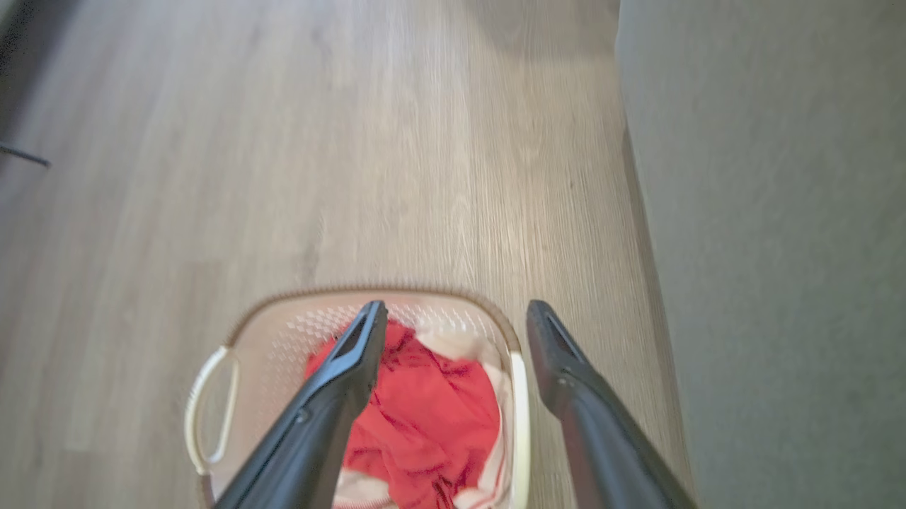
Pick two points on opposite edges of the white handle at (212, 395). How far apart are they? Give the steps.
Real size ≈ 11.2 cm
Edge pixels: (197, 471), (222, 346)
Apparent size = √((222 − 197)² + (471 − 346)²) = 127 px
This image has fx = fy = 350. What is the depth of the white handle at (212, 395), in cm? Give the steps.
Distance = focal length × real size ÷ apparent size = 350 × 11.2 ÷ 127 = 30.9 cm
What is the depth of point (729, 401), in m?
0.20
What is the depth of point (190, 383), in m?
0.52
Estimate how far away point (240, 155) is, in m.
0.67
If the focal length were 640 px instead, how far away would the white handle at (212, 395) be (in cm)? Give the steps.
Distance = focal length × real size ÷ apparent size = 640 × 11.2 ÷ 127 = 56.4 cm
